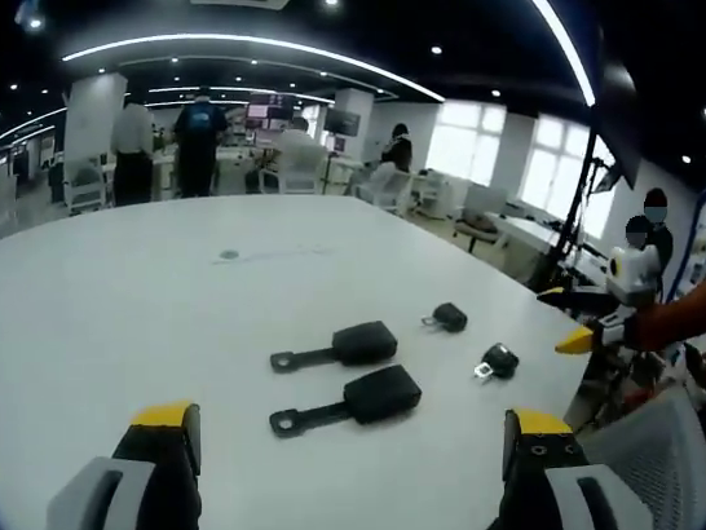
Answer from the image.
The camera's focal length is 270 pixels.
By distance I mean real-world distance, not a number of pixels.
Prompt: Distance, pixel [149, 402] to pixel [111, 312]? Roughly is fine. Say it as you would aloud.
Response: twenty centimetres

Prompt: Report the depth value at pixel [304, 503]. Roughly is fine. Say it as you would aloud.
Response: sixteen centimetres

Prompt: Can you tell how far pixel [149, 402] is from the camera? Roughly is fine. Say it as you would aloud.
Response: twenty centimetres

Prompt: How far away from the viewer does pixel [330, 481] sit? Roughly is fine. Say it as you would aloud.
Response: nineteen centimetres

Prompt: Now determine: pixel [400, 145] or pixel [111, 312], which is farther from the camera?
Response: pixel [400, 145]

